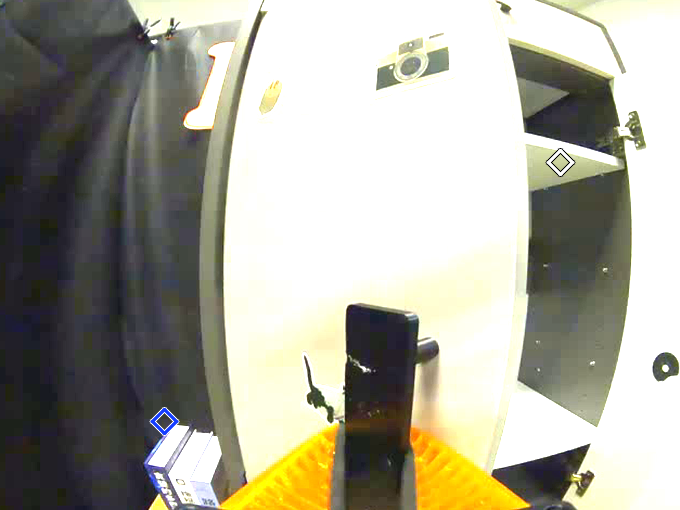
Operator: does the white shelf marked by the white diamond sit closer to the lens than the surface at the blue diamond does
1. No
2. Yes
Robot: 2.
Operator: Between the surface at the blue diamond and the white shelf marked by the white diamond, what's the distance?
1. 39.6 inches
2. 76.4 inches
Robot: 1.
